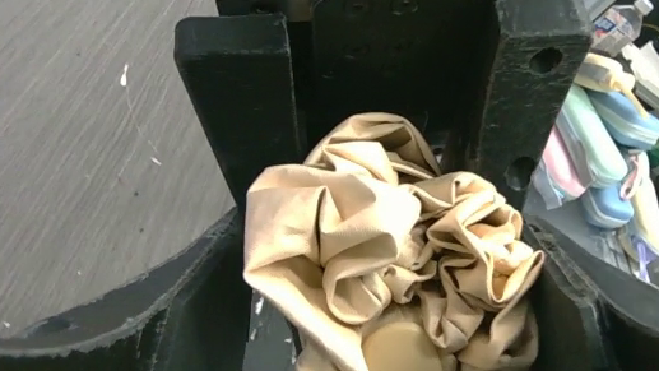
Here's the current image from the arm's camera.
Question: the depth at the cloth @ (376,233)?
Answer: about 3.3 in

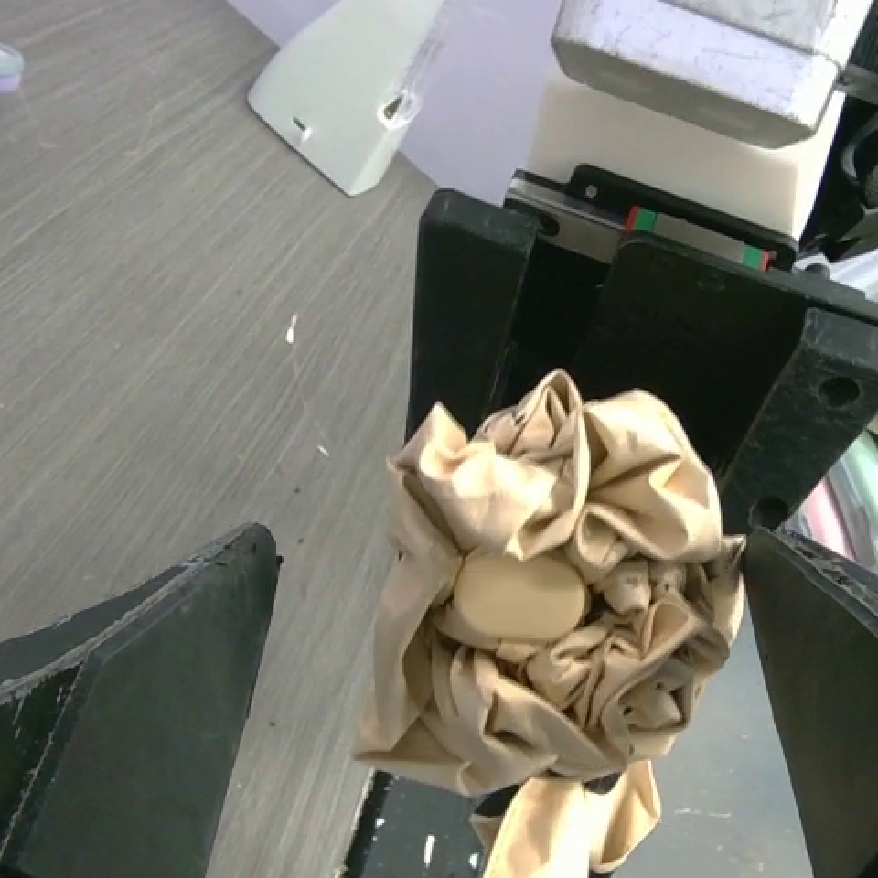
Question: the depth at the cloth @ (575,485)?
Answer: about 5.0 in

